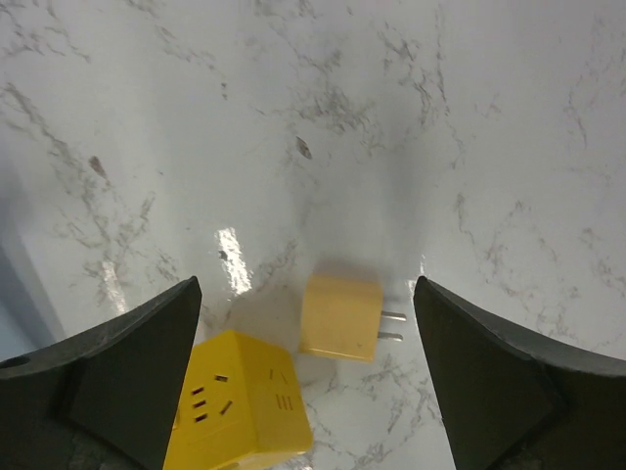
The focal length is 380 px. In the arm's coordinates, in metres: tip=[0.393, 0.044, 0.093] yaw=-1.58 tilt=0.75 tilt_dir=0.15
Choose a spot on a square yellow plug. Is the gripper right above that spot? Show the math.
Square yellow plug: pixel (342, 308)
Going straight down, the gripper lands at: (326, 254)
Error right in the picture ≈ 0.011 m
Error up in the picture ≈ -0.024 m
Picture right, in the arm's axes = (cos(yaw), sin(yaw)) = (cos(-1.58), sin(-1.58)) = (-0.009, -1.000)
Picture up, in the arm's axes = (-sin(yaw), cos(yaw)) = (1.000, -0.009)
Move = error right × picture right + error up × picture up = 0.011 × (-0.009, -1.000) + (-0.024) × (1.000, -0.009) = (-0.024, -0.011) m
Goal = tip + move = (0.393, 0.044) + (-0.024, -0.011) = (0.369, 0.033) m
Length of the move = √((-0.024)² + (-0.011)²) = 0.026 m
Lined up (within 0.02 m)? 0.026 ≥ 0.02, so no
